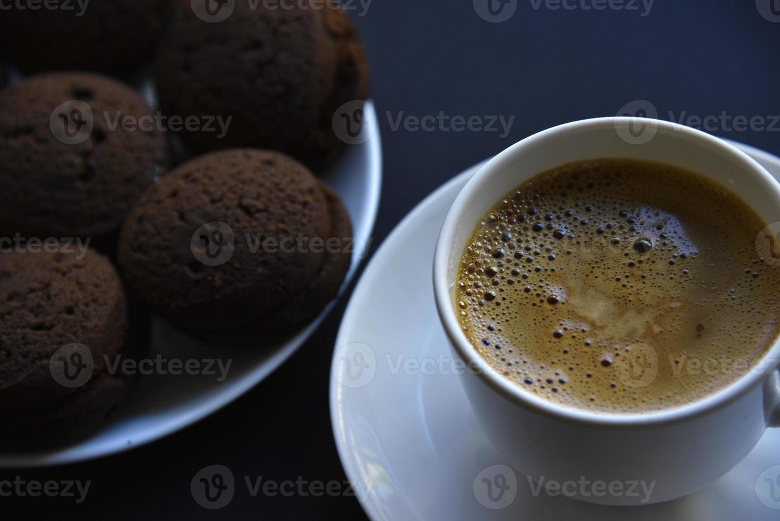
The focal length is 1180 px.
estimated depth of the round chocolate cookie near x=226, y=238	280 millimeters.
depth at pixel x=285, y=16	306 millimeters.
pixel x=741, y=51 to the round chocolate cookie near x=226, y=238 straight line	158 millimeters.
depth to pixel x=159, y=409	287 millimeters.
pixel x=159, y=409 to pixel x=14, y=427 straight line	34 millimeters.
pixel x=741, y=51 farther than pixel x=14, y=427 by	62 millimeters.
